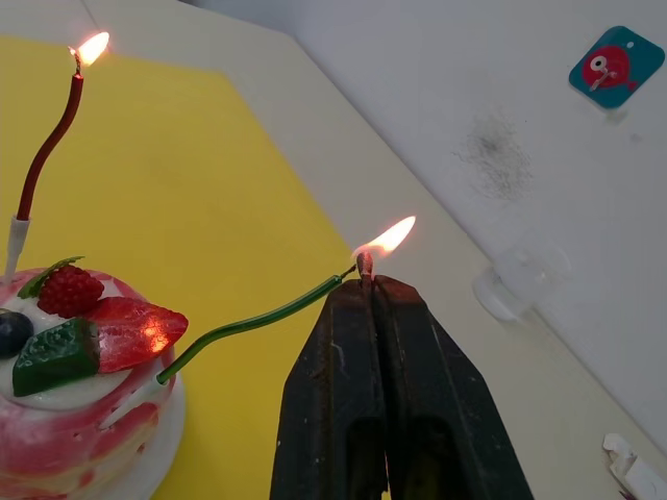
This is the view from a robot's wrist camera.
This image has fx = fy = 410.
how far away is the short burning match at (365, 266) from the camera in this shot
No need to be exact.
Approximately 10cm.
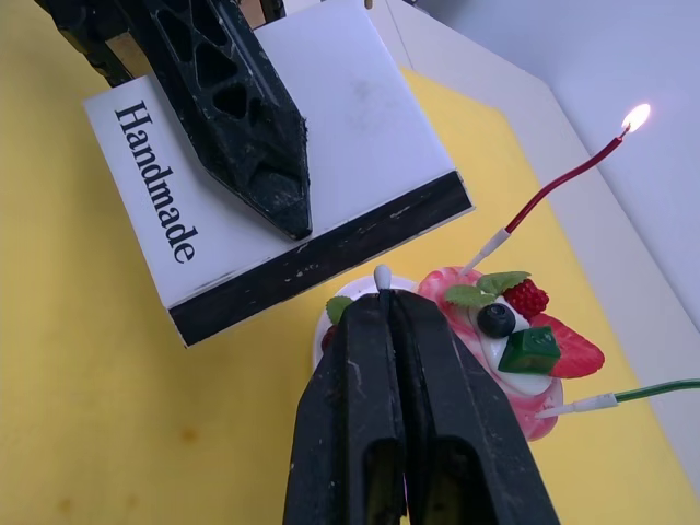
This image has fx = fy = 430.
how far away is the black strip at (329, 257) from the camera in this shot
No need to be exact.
Approximately 11cm.
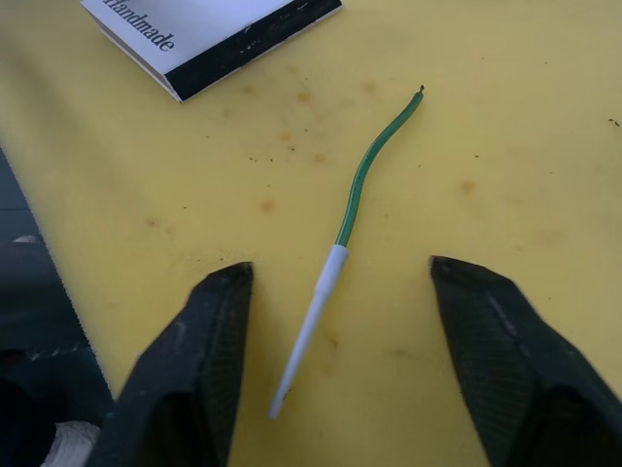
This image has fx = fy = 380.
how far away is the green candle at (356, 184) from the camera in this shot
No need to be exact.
Approximately 12cm.
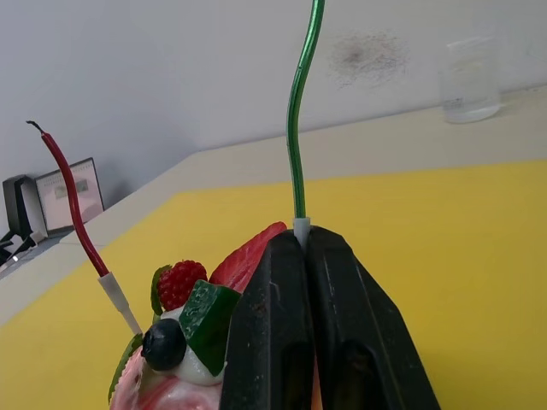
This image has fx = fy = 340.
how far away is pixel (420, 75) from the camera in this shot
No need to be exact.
Approximately 52cm.
